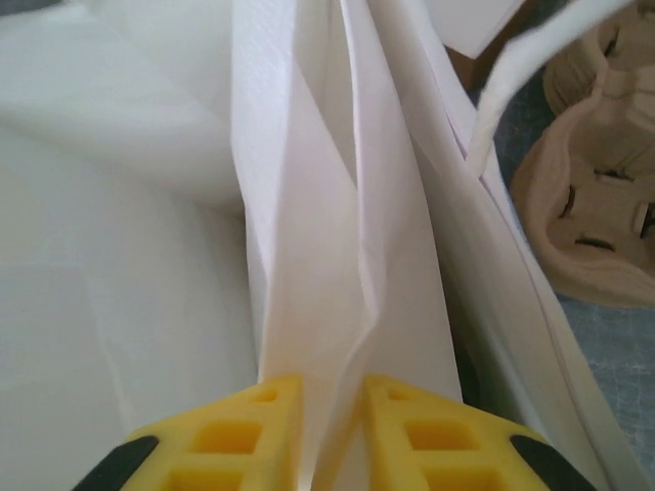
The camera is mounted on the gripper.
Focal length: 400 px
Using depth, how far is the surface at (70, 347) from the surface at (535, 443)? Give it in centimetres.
Close to 13.0 centimetres.
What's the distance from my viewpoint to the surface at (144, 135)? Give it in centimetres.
Close to 14.2 centimetres.
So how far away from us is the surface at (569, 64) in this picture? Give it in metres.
It's roughly 0.233 metres from the lens.
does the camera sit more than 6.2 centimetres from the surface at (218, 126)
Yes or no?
Yes.
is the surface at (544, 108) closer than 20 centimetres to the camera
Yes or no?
No.
